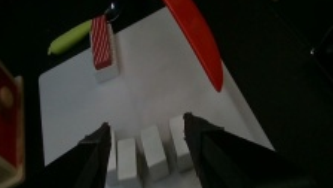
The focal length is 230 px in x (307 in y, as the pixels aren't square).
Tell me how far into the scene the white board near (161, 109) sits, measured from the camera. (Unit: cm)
32.2 cm.
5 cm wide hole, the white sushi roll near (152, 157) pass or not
Yes.
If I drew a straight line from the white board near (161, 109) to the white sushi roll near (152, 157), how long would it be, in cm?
7.8 cm.
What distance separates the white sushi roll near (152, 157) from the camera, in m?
0.254 m.
